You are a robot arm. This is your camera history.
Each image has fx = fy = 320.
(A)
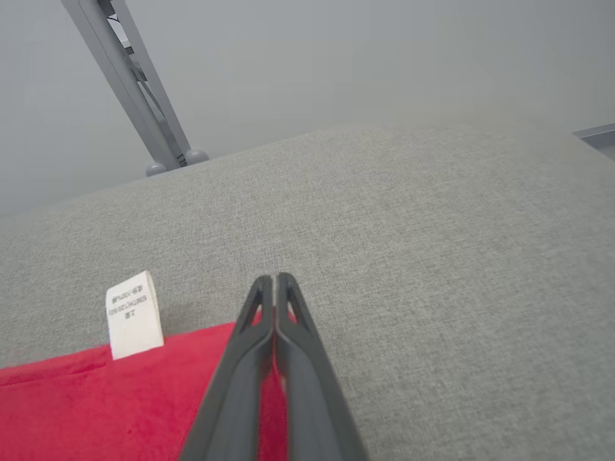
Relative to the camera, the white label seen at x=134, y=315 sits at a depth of 11.8 cm.
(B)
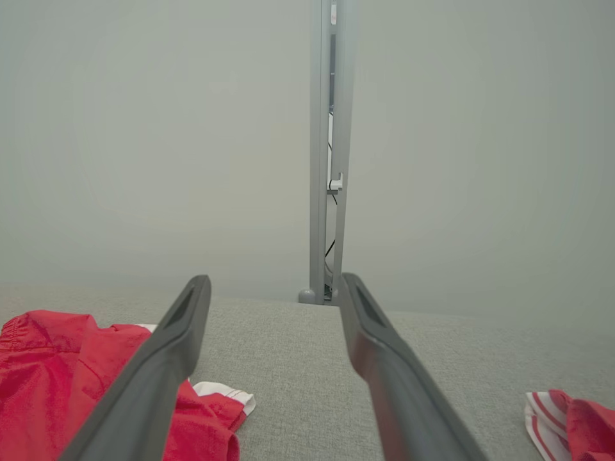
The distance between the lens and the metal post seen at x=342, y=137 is 62.6 cm.
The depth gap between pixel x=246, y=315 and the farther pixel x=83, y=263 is 35.6 cm.
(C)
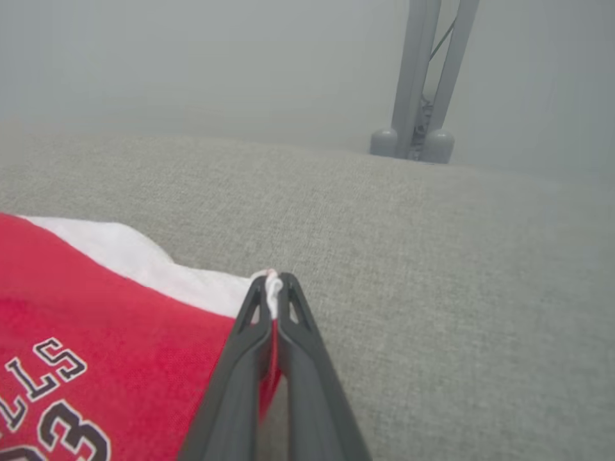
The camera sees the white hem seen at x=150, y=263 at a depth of 14.4 cm.
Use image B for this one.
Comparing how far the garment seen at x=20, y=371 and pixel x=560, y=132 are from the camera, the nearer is the garment seen at x=20, y=371.
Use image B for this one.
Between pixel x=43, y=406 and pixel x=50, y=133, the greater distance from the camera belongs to pixel x=50, y=133.
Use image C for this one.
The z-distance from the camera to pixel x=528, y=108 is 43.9 cm.
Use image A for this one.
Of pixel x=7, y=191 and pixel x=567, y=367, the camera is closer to pixel x=567, y=367.
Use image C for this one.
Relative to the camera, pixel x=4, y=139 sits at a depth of 30.7 cm.
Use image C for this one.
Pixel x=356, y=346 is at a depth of 12.3 cm.
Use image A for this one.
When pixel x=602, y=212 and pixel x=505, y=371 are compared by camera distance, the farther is pixel x=602, y=212.
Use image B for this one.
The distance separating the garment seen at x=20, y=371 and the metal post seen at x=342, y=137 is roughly 58.1 cm.
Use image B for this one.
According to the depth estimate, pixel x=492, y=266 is 66.9 cm from the camera.
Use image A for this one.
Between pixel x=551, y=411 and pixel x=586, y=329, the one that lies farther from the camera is pixel x=586, y=329.
